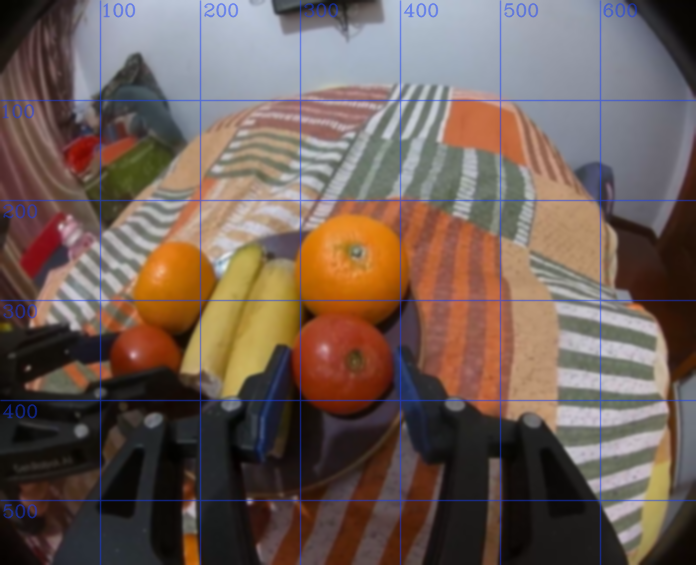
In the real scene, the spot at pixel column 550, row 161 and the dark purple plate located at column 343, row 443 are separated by 42 cm, point to point.
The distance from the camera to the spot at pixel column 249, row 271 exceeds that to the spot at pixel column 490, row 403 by 6 cm.
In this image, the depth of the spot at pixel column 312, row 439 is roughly 12 cm.
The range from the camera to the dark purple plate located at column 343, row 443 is 11 cm.
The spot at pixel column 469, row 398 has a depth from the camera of 12 cm.
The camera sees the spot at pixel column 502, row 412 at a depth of 11 cm.
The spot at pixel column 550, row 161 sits 26 cm from the camera.
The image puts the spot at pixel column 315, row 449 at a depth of 11 cm.
